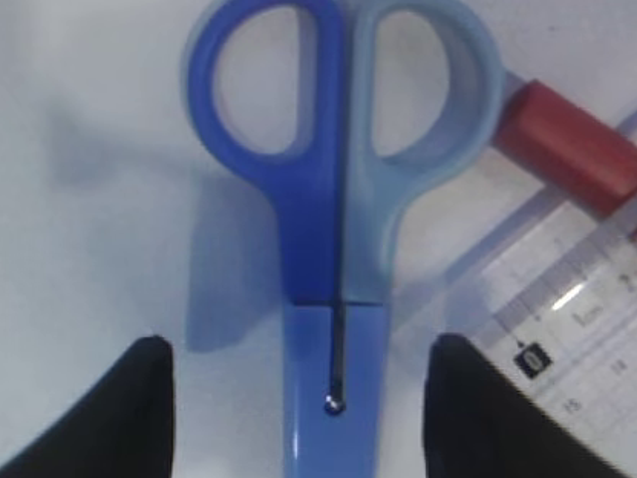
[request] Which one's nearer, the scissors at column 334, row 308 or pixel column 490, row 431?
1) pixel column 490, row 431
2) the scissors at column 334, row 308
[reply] 1
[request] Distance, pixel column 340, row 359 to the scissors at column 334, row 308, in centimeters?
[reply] 0.9 centimeters.
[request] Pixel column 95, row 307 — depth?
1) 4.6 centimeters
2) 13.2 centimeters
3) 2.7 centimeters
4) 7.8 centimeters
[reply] 2
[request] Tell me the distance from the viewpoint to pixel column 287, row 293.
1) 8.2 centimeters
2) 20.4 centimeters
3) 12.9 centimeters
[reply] 3
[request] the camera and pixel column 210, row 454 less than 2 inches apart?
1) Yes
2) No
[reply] 2
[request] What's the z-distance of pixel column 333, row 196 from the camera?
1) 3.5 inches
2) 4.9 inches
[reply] 2
